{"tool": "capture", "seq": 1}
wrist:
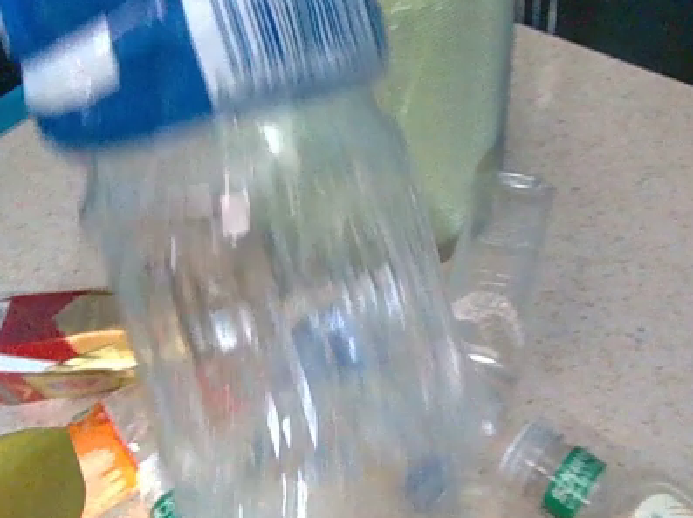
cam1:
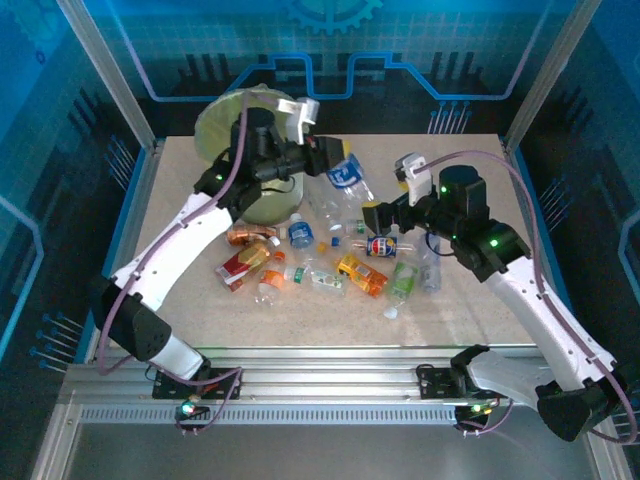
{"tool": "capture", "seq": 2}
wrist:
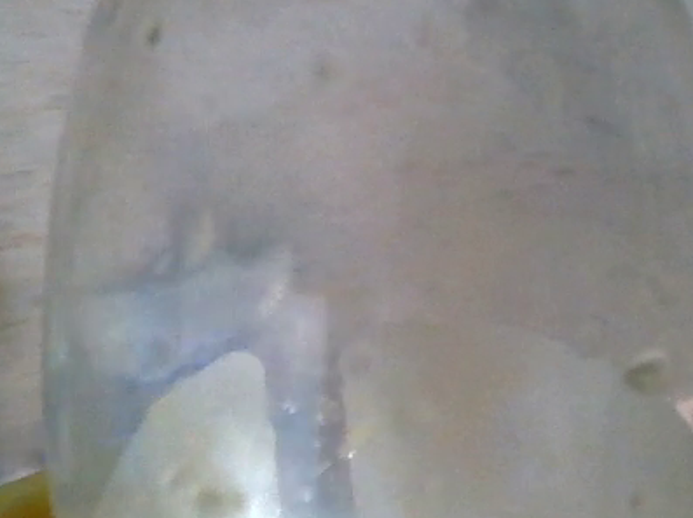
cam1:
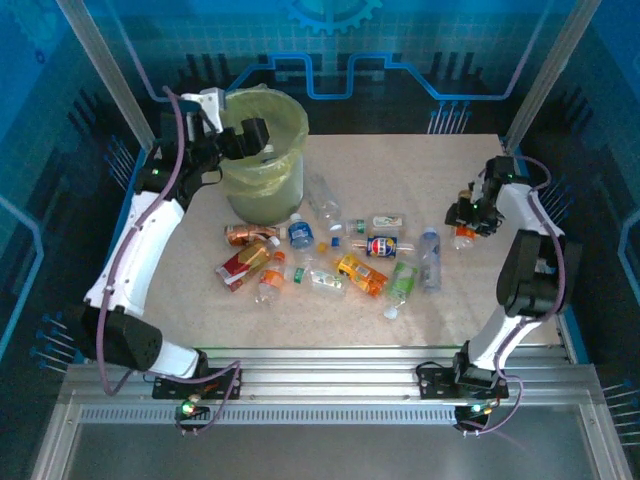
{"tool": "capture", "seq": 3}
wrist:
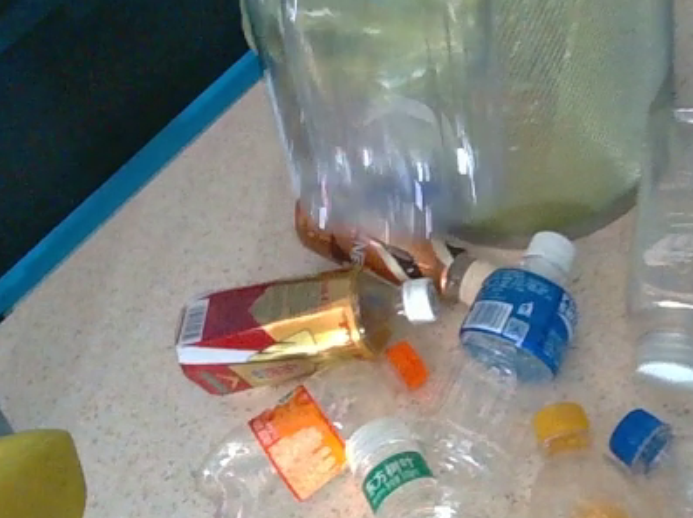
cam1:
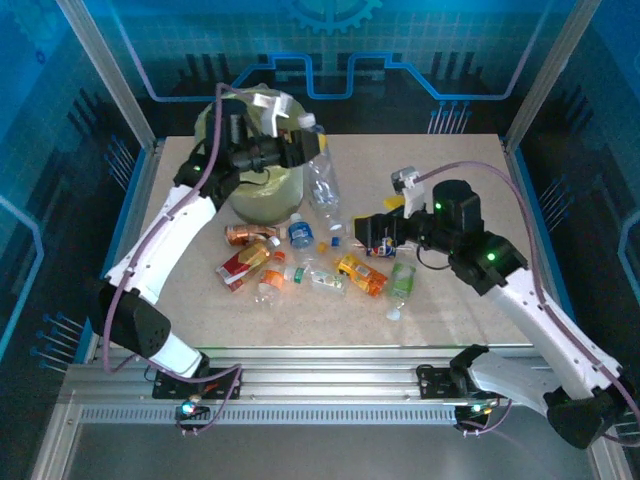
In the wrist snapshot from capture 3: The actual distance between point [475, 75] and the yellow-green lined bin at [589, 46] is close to 2.6 inches.
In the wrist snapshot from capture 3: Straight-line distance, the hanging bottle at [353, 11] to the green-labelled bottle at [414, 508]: 10.0 inches.
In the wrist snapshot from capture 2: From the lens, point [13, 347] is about 8.2 inches away.
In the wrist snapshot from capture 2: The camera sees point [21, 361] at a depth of 8.3 inches.
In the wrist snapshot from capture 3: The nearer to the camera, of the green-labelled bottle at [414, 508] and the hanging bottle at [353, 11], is the hanging bottle.
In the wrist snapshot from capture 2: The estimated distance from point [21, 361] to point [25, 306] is 0.7 inches.
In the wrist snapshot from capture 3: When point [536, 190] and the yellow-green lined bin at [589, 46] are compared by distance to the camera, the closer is the yellow-green lined bin at [589, 46].
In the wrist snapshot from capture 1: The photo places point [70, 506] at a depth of 3.8 inches.
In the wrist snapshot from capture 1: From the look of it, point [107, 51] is 3.7 inches from the camera.
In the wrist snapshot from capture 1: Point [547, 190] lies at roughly 17.1 inches from the camera.
